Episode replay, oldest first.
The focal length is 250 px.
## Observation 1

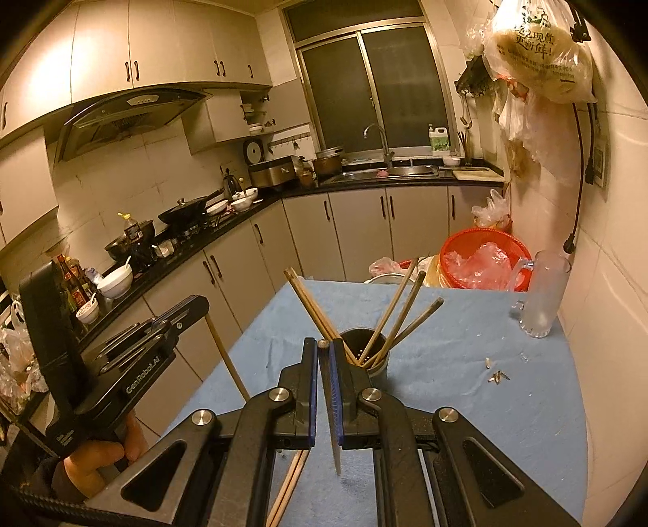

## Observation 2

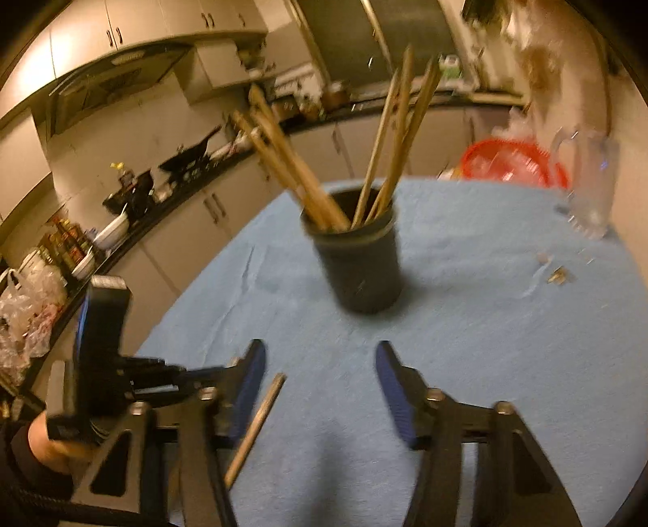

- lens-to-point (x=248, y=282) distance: 33.8 centimeters.
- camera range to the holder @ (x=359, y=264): 19.5 centimeters.
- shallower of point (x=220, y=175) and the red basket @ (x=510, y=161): The red basket @ (x=510, y=161).
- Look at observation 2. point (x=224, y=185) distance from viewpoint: 109.1 centimeters.
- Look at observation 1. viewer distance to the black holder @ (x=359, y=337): 35.3 centimeters.
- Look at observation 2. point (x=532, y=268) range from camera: 19.8 centimeters.
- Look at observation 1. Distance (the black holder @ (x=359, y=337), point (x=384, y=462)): 30.9 centimeters.
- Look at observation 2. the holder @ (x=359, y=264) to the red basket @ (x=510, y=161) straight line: 59.1 centimeters.
